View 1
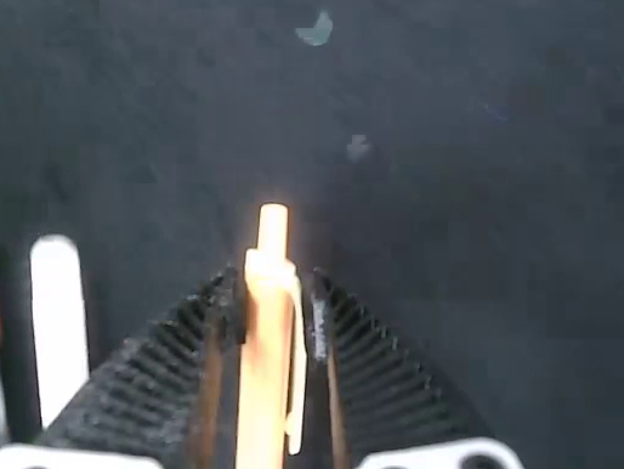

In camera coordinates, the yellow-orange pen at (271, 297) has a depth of 5.0 in.
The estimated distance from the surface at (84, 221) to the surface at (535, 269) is 4.7 in.
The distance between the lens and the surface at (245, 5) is 5.1 in.
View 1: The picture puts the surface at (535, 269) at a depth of 5.8 in.
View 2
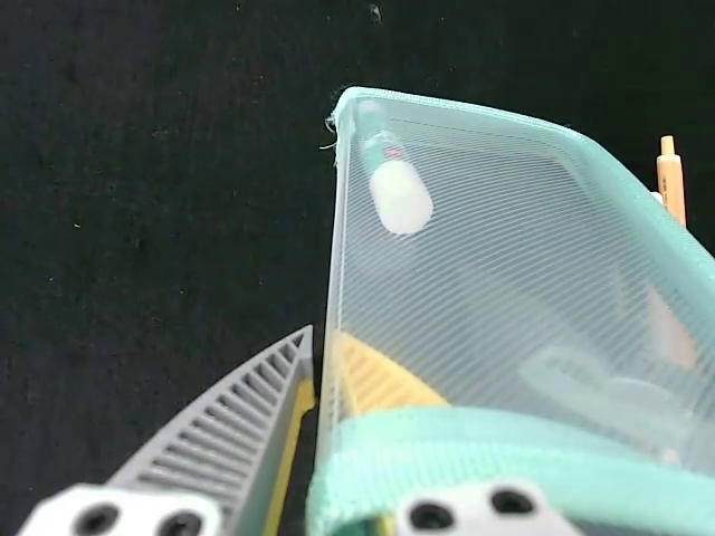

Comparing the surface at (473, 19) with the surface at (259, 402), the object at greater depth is the surface at (473, 19).
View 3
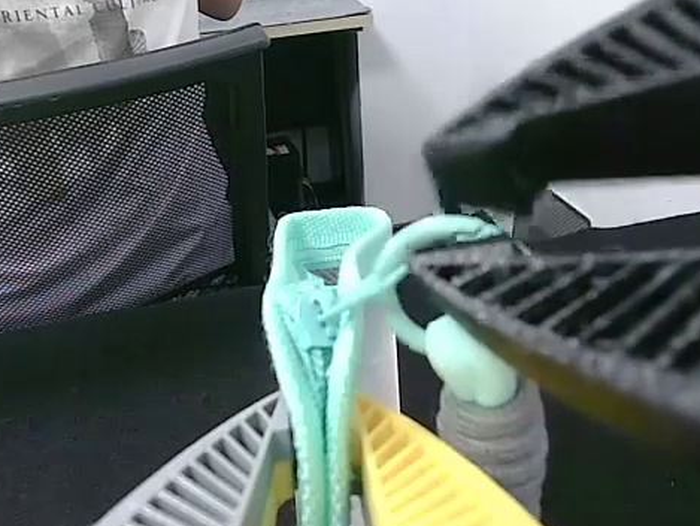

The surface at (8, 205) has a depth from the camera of 22.8 in.
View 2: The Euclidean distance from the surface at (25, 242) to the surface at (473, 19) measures 9.4 in.
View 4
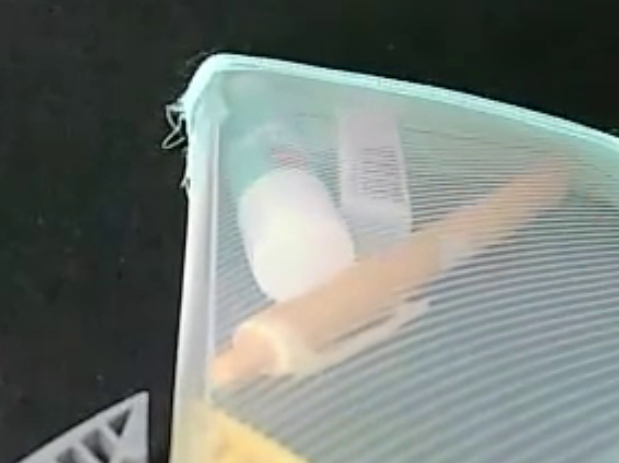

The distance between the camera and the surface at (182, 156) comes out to 9.2 in.
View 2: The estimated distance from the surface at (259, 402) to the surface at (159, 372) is 5.9 in.
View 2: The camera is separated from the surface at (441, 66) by 9.9 in.
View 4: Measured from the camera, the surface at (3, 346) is 9.4 in away.
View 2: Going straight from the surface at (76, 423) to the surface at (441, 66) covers 9.5 in.
